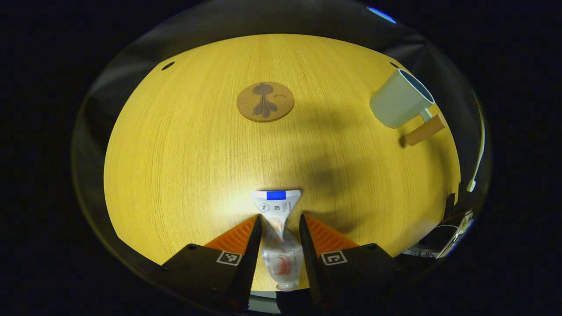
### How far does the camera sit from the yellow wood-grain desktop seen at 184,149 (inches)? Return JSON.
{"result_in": 6.6}

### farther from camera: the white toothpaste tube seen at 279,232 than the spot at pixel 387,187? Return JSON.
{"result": false}

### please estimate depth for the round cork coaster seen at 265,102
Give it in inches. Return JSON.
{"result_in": 7.6}

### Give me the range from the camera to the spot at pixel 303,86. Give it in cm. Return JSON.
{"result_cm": 20.8}

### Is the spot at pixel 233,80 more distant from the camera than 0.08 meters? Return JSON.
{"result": true}

